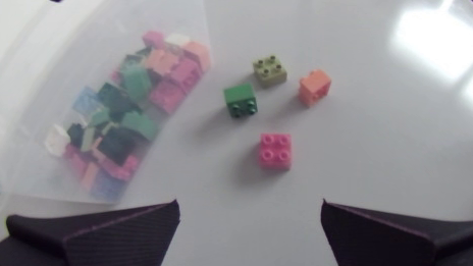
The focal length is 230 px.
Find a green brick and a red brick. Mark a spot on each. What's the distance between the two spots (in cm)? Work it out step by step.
Green brick: at (242, 100), depth ≈ 23.6 cm
Red brick: at (275, 151), depth ≈ 22.5 cm
Difference across the image ≈ 6.2 cm
Depth difference = 23.6 - 22.5 = 1.1 cm
Total distance = √(difference across the image² + depth difference²) = √(6.2² + 1.1²) = 6.3 cm
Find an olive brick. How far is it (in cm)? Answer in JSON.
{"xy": [269, 70], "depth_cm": 25.5}
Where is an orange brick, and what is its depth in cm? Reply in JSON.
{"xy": [313, 86], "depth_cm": 23.3}
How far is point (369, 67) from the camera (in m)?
0.270
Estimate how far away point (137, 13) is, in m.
0.148
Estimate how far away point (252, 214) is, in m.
0.226
